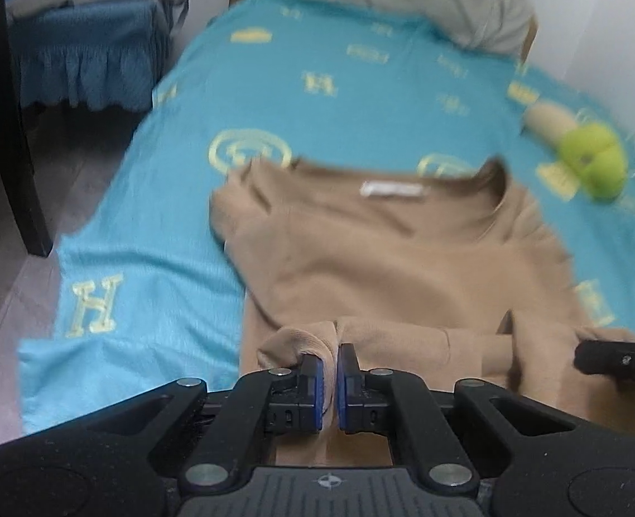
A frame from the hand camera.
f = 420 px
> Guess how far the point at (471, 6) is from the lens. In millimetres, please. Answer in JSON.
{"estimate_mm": 823}
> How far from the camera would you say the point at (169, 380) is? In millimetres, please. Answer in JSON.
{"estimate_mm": 198}
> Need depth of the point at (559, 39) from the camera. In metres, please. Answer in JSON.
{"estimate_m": 1.069}
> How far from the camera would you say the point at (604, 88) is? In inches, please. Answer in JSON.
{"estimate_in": 39.5}
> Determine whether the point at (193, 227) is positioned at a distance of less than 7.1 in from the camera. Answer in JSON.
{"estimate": false}
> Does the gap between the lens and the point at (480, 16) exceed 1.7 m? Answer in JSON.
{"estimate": false}
